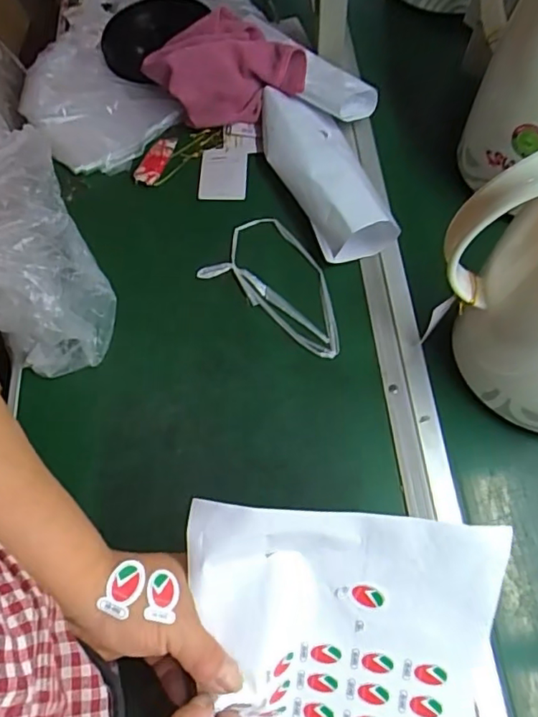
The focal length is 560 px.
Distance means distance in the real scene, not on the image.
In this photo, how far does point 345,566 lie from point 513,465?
20.0cm

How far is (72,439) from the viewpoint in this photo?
473 mm

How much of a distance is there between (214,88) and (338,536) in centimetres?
49.6

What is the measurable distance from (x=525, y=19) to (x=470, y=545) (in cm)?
41.9

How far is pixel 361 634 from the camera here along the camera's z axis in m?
0.35

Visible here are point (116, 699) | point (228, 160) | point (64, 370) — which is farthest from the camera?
point (228, 160)

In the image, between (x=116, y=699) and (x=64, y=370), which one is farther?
(x=64, y=370)

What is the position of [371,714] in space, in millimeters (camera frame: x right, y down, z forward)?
(66, 230, 360)

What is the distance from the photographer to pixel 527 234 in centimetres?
37.9

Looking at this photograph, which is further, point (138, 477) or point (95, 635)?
point (138, 477)

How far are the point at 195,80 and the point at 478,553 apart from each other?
0.53 metres

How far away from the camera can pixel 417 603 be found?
1.115 ft

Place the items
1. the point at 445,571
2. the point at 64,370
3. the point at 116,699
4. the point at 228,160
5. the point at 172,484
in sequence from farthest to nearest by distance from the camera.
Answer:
the point at 228,160
the point at 64,370
the point at 172,484
the point at 445,571
the point at 116,699

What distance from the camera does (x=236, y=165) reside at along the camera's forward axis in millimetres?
613

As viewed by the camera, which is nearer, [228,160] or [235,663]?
[235,663]

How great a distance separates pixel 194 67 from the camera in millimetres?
595

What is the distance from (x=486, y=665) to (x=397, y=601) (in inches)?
2.61

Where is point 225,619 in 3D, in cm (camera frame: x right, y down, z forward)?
(-2.7, 16.0, 34.0)

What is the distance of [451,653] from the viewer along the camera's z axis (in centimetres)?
34.5

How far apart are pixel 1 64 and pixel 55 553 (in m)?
0.71

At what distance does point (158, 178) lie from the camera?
2.003ft

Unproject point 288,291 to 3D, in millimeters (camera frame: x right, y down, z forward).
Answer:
(19, -65, 536)

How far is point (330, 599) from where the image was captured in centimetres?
35.0
